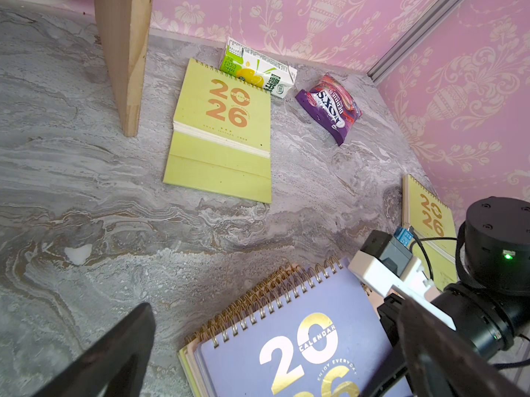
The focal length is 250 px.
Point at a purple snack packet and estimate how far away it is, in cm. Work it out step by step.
Position in the image: (329, 104)
Edge pixels: (313, 87), (350, 126)
Span in the image = sqrt((350 - 313)^2 + (126 - 87)^2) = 54 px
True span ≈ 11.0 cm
Depth = focal length * true span / span in the image = 250 * 11.0 / 54 = 50.9 cm
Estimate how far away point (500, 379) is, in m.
0.06
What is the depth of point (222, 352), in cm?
21.3
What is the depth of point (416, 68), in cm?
73.2
